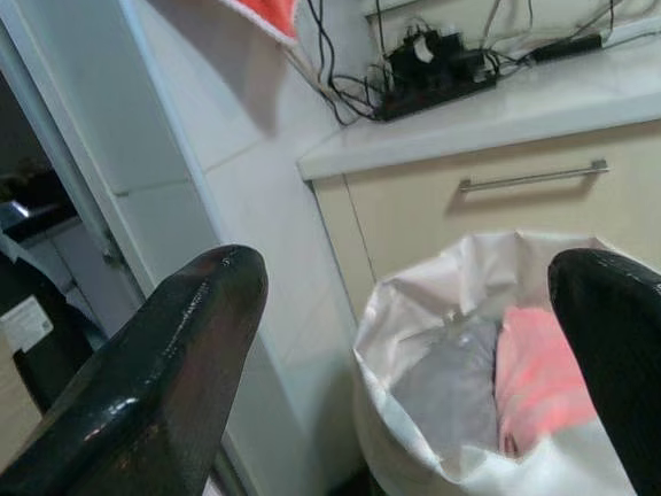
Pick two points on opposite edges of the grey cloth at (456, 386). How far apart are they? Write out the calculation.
Real size ≈ 12.1 cm
Endpoints: (394, 386), (492, 386)
Size in the image = 492 − 394 = 98 px
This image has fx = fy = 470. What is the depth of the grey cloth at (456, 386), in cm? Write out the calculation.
Distance = focal length × real size ÷ size in the image = 470 × 12.1 ÷ 98 = 58.0 cm
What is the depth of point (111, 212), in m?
0.556
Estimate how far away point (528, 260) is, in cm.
62.1
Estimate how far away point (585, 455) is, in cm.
35.3
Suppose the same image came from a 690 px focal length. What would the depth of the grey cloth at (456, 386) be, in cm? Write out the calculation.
Distance = focal length × real size ÷ size in the image = 690 × 12.1 ÷ 98 = 85.2 cm
